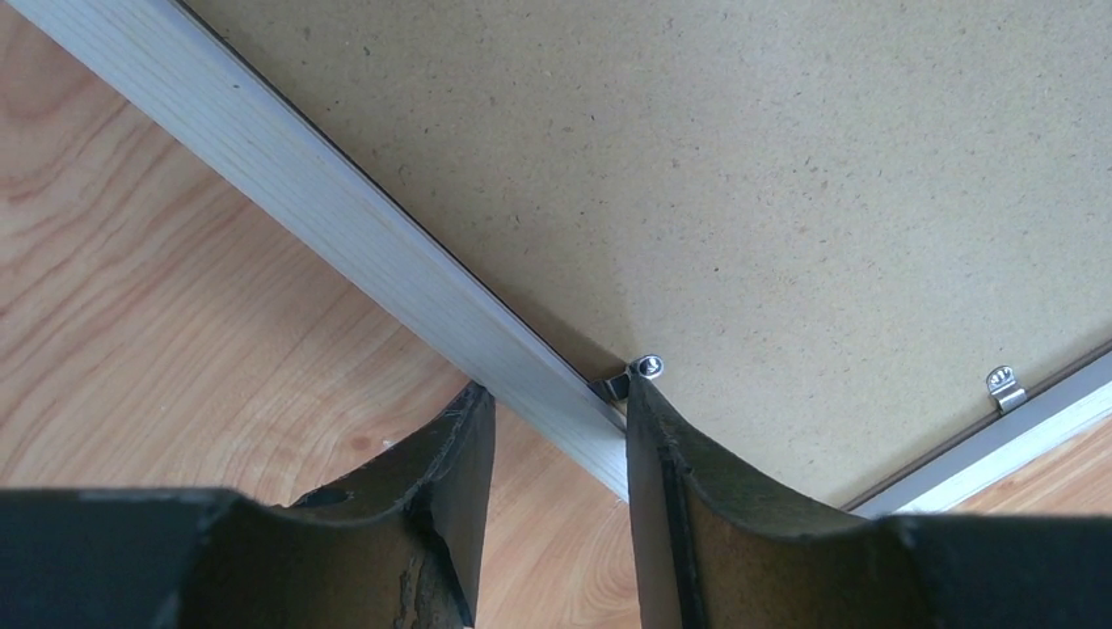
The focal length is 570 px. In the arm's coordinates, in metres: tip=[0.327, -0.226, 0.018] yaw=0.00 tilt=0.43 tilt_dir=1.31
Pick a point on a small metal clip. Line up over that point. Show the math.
Small metal clip: at (1002, 380)
Going straight down, the gripper lands at: (561, 386)
Error right in the picture ≈ 0.137 m
Error up in the picture ≈ -0.010 m
Picture right, in the arm's axes = (cos(yaw), sin(yaw)) = (cos(0.00), sin(0.00)) = (1.000, 0.000)
Picture up, in the arm's axes = (-sin(yaw), cos(yaw)) = (0.000, 1.000)
Move = error right × picture right + error up × picture up = 0.137 × (1.000, 0.000) + (-0.010) × (0.000, 1.000) = (0.137, -0.010) m
Goal = tip + move = (0.327, -0.226) + (0.137, -0.010) = (0.464, -0.236) m
Distance to move = √(0.137² + (-0.010)²) = 0.137 m
Lined up before the move (within 0.02 m)? 0.137 ≥ 0.02, so no
